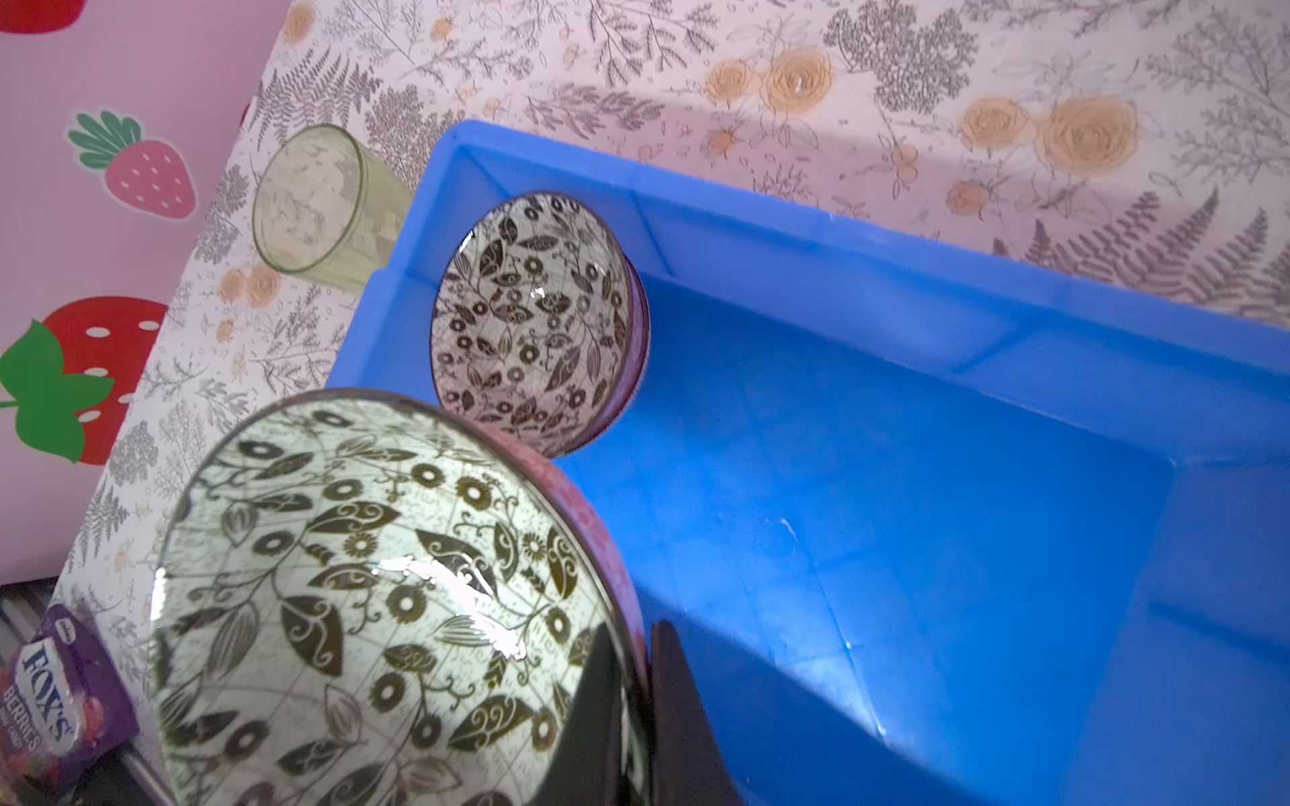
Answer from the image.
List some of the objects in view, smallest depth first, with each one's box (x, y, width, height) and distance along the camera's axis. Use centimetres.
- blue plastic bin: [329, 123, 961, 683], 21.8 cm
- green transparent cup: [252, 125, 161, 170], 24.8 cm

